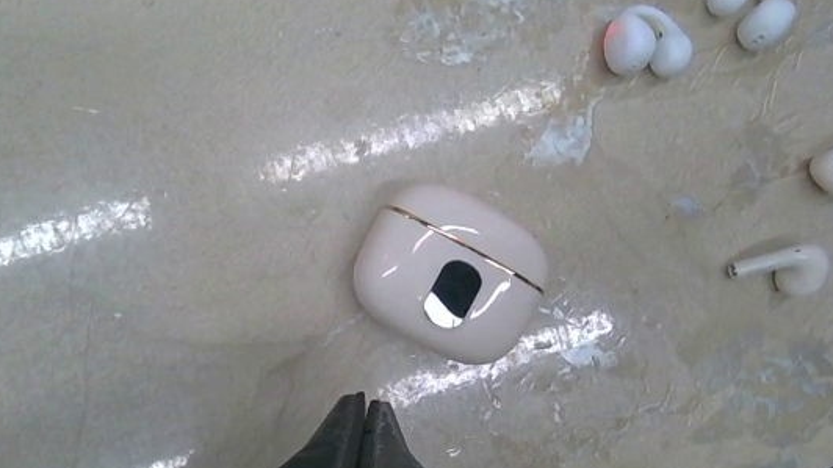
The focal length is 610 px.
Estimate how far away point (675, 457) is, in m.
0.21
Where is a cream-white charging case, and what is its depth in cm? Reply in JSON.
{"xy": [450, 273], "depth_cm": 16.7}
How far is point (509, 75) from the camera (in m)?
0.19
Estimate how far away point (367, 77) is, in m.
0.18
